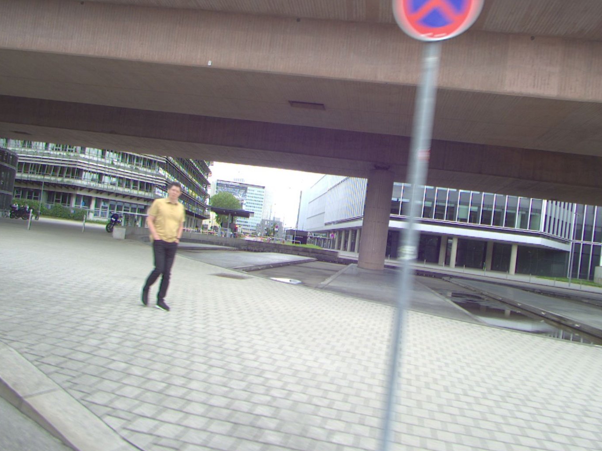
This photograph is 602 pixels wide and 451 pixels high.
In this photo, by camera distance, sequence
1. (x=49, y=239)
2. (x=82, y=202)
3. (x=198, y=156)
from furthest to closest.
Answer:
1. (x=82, y=202)
2. (x=198, y=156)
3. (x=49, y=239)

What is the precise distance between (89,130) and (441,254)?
49.2 metres

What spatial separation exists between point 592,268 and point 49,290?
74947 mm

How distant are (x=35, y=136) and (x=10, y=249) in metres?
34.8

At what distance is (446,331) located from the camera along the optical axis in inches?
304

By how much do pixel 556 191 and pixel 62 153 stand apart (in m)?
75.2

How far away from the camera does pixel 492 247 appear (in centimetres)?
6565

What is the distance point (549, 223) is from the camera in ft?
193

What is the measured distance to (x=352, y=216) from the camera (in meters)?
78.9

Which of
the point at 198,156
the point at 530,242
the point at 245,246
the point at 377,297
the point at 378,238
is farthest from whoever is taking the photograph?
the point at 530,242

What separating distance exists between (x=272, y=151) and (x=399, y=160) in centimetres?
957

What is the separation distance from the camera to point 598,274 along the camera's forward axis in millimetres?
55835

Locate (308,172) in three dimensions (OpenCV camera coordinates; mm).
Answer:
(780, -4606, 39734)

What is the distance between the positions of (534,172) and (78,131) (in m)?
35.4

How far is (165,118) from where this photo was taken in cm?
3523

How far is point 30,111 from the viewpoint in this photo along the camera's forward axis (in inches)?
1471

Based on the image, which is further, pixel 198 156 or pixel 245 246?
pixel 245 246

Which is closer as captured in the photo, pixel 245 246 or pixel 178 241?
pixel 178 241

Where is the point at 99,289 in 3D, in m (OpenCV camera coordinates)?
(-3.40, 1.06, 7.65)

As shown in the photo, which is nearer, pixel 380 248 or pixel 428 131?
pixel 428 131

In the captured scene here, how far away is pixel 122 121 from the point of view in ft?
118

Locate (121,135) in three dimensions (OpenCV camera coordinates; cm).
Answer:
(-1416, -685, 3588)

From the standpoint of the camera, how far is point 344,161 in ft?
109
